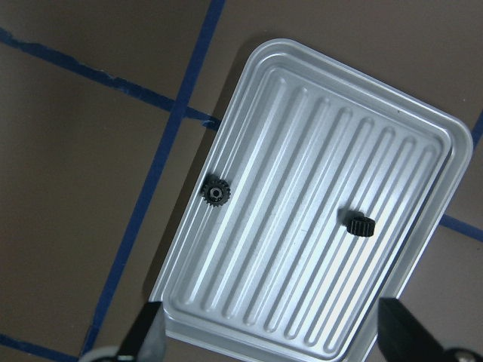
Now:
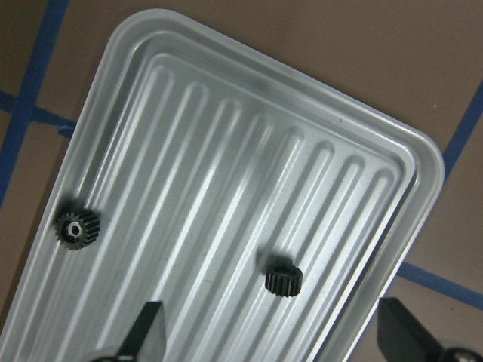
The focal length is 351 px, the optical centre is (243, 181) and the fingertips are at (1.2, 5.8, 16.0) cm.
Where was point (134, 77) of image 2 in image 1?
[258, 85]
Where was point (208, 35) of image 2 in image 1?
[313, 55]
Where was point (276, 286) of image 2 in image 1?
[358, 229]
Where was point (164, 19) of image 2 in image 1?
[283, 45]
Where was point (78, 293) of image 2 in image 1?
[211, 241]
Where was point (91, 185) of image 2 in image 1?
[225, 161]
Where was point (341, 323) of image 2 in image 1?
[399, 260]
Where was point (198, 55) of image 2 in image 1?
[301, 68]
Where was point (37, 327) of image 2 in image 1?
[180, 268]
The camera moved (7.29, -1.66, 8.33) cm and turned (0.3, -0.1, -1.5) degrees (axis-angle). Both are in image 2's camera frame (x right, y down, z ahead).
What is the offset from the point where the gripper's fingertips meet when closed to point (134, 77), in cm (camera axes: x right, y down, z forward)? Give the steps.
Match in image 1: (258, 85)
Lens distortion: small
Corrected for the turn = (258, 85) rotated by (-0.3, 0.1, 1.5) degrees = (261, 87)
Disparity in x = 261 - 134 = 127 px
Pixels from centre = 261 - 243 = 18 px
Depth = (focal length × move right - pixels from centre × move ahead) / disparity = (351 × 7.29 - 18 × 8.33) / 127 = (2558.79 - 149.94) / 127 = 2408.85 / 127 = 19.0 cm
Right of the camera = (x - centre x) × depth / focal length = (134 - 243) × 19.0 / 351 = -5.9 cm
Down from the camera = (y - centre y) × depth / focal length = (77 - 181) × 19.0 / 351 = -5.6 cm
From the fingertips = (right, down, depth) - fingertips = (-5.9, -5.6, 19.0) - (1.2, 5.8, 16.0) = (-7.1, -11.4, 3.0) cm
Would the fingertips close on that exact spot? no
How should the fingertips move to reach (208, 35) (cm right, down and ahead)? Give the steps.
Match in image 1: (313, 55)
Lens distortion: small
Corrected for the turn = (313, 55) rotated by (-0.3, 0.1, 1.5) degrees = (317, 59)
Disparity in x = 317 - 208 = 109 px
Pixels from centre = 317 - 243 = 74 px
Depth = (focal length × move right - pixels from centre × move ahead) / disparity = (351 × 7.29 - 74 × 8.33) / 109 = (2558.79 - 616.42) / 109 = 1942.37 / 109 = 17.8 cm
Right of the camera = (x - centre x) × depth / focal length = (208 - 243) × 17.8 / 351 = -1.8 cm
Down from the camera = (y - centre y) × depth / focal length = (35 - 181) × 17.8 / 351 = -7.4 cm
From the fingertips = (right, down, depth) - fingertips = (-1.8, -7.4, 17.8) - (1.2, 5.8, 16.0) = (-3.0, -13.2, 1.8) cm
Would the fingertips close on that exact spot? no
